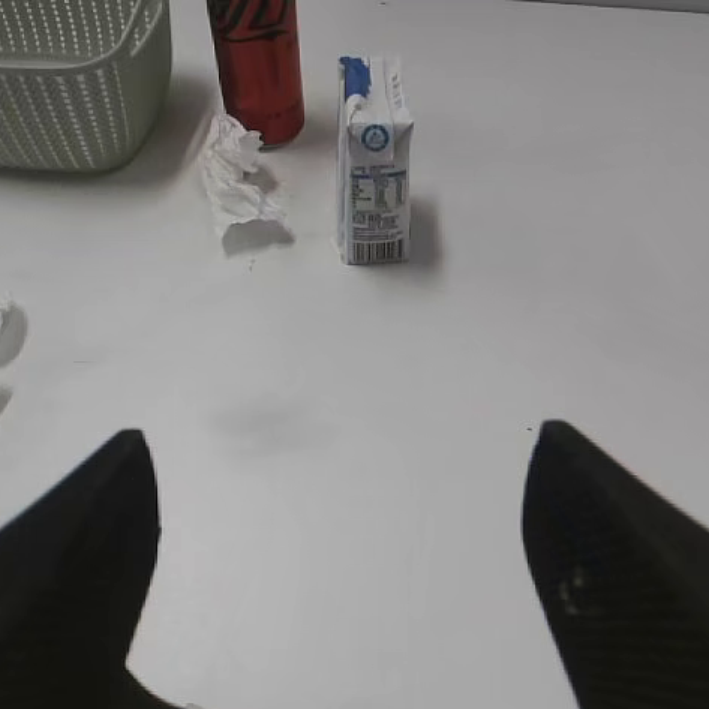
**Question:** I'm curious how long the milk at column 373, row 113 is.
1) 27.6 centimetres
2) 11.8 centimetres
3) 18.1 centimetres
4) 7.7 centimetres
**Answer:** 2

